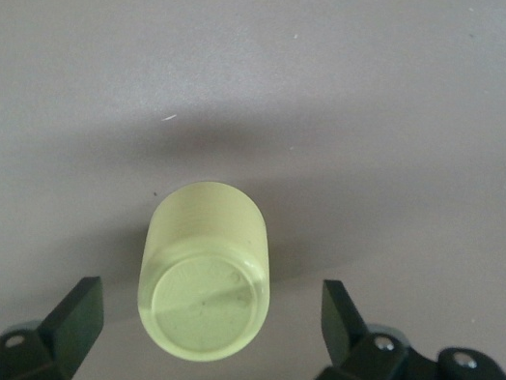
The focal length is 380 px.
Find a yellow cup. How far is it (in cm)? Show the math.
Position in the image: (203, 291)
Edges: (141, 271), (267, 271)
Apparent size = 267 − 141 = 126 px
Real size ≈ 5.5 cm
Depth = focal length × real size ÷ apparent size = 380 × 5.5 ÷ 126 = 16.6 cm
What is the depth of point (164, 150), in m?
0.234
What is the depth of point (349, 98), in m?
0.239
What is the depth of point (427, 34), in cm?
23.9
